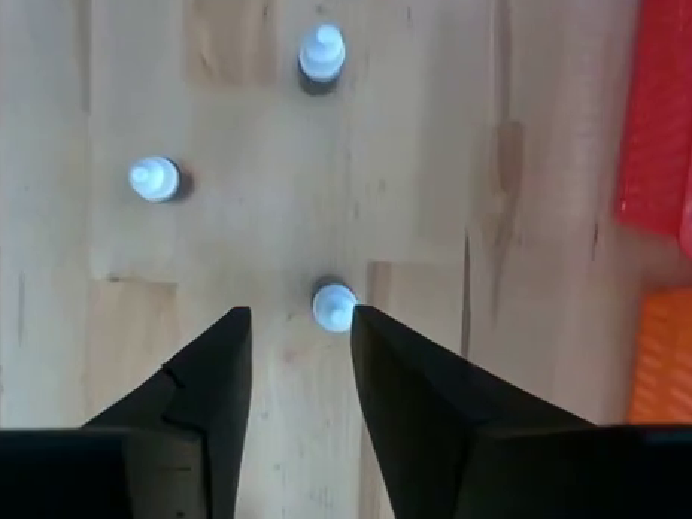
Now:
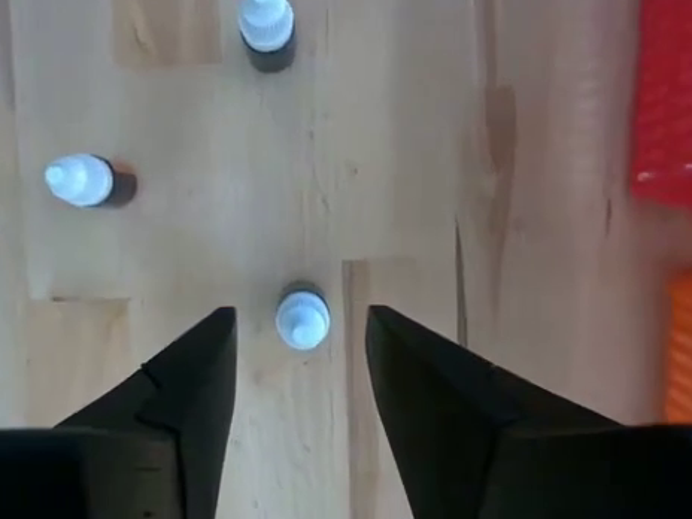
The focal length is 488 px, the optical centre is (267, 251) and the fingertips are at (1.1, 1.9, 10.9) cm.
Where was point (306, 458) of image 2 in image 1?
[325, 431]
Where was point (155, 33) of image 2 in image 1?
[220, 56]
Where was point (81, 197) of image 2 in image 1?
[154, 193]
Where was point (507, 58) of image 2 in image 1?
[519, 101]
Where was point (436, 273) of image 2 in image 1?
[447, 276]
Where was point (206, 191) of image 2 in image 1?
[254, 194]
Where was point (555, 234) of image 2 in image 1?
[549, 250]
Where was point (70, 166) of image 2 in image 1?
[151, 166]
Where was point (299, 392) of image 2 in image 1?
[322, 372]
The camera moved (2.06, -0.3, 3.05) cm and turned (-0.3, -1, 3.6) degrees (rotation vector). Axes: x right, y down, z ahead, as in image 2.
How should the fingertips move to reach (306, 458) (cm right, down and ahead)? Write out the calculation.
Match in image 1: (325, 431)
Lens distortion: small
Corrected for the turn = (325, 431) rotated by (0.3, 1, -3.6) degrees = (345, 424)
Parallax in x = 345 - 306 = 39 px
Pixels from centre = 345 - 267 = 78 px
Depth = (focal length * move right - pixels from centre * move ahead) / parallax = (488 * 2.06 - 78 * 3.05) / 39 = (1005.28 - 237.9) / 39 = 767.38 / 39 = 19.7 cm
Right of the camera = (x - centre x) * depth / focal length = (306 - 267) * 19.7 / 488 = 1.6 cm
Down from the camera = (y - centre y) * depth / focal length = (458 - 251) * 19.7 / 488 = 8.4 cm
From the fingertips = (right, down, depth) - fingertips = (1.6, 8.4, 19.7) - (1.1, 1.9, 10.9) = (0.5, 6.5, 8.8) cm
Is that point where the fingertips would close? no
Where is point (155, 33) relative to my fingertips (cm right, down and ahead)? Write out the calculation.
Match in image 1: (220, 56)
Lens distortion: small
Corrected for the turn = (220, 56) rotated by (0.3, 1, -3.6) degrees = (216, 56)
Parallax in x = 216 - 155 = 61 px
Pixels from centre = 216 - 267 = -51 px
Depth = (focal length * move right - pixels from centre * move ahead) / parallax = (488 * 2.06 - (-51) * 3.05) / 61 = (1005.28 - (-155.55)) / 61 = 1160.83 / 61 = 19.0 cm
Right of the camera = (x - centre x) * depth / focal length = (155 - 267) * 19.0 / 488 = -4.4 cm
Down from the camera = (y - centre y) * depth / focal length = (33 - 251) * 19.0 / 488 = -8.5 cm
From the fingertips = (right, down, depth) - fingertips = (-4.4, -8.5, 19.0) - (1.1, 1.9, 10.9) = (-5.5, -10.4, 8.1) cm
Is that point where the fingertips would close? no
